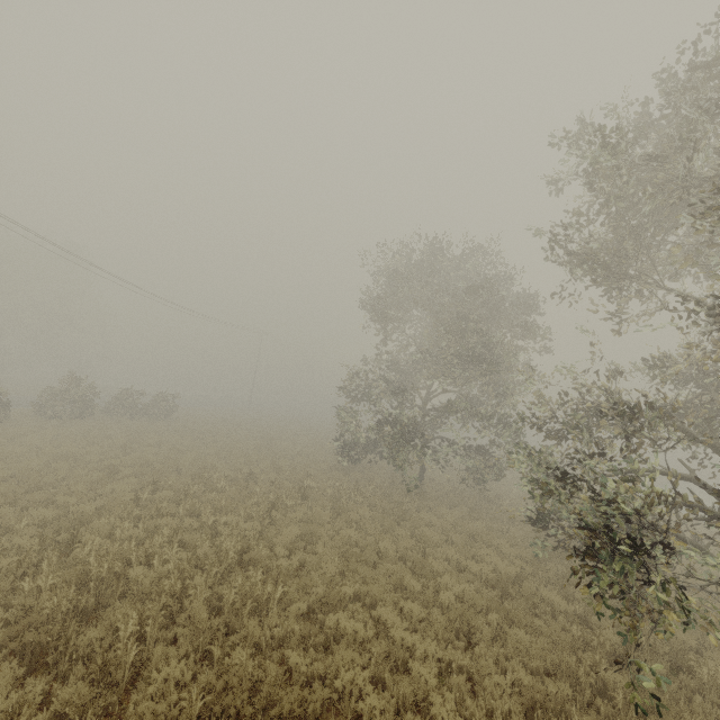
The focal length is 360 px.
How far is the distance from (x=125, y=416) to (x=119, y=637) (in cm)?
2834

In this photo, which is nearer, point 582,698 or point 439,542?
point 582,698

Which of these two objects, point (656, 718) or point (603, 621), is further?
point (603, 621)

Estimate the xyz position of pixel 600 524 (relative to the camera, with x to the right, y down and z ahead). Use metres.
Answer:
(4.17, 2.86, 6.25)

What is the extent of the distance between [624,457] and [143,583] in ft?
34.5

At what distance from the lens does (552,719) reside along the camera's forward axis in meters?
5.98

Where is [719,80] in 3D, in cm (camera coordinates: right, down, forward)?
(759, -590, 760)

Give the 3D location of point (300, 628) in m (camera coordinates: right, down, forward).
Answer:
(-1.18, 5.37, 7.20)

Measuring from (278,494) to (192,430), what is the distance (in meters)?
16.8

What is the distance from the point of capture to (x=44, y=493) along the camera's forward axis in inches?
463

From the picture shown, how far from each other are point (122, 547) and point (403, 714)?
25.3 ft

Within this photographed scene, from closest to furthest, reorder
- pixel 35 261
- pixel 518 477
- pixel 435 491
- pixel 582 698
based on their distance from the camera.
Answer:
pixel 582 698
pixel 435 491
pixel 518 477
pixel 35 261

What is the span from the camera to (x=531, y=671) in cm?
704

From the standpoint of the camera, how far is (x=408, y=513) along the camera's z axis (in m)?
15.6

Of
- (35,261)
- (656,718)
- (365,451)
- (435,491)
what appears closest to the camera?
(656,718)

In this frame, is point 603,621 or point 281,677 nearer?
point 281,677

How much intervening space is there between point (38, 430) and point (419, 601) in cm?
2277

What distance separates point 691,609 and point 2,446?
24362 mm

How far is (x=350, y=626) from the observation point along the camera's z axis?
7.12m

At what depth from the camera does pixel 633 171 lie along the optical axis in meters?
9.88

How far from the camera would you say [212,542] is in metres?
10.3
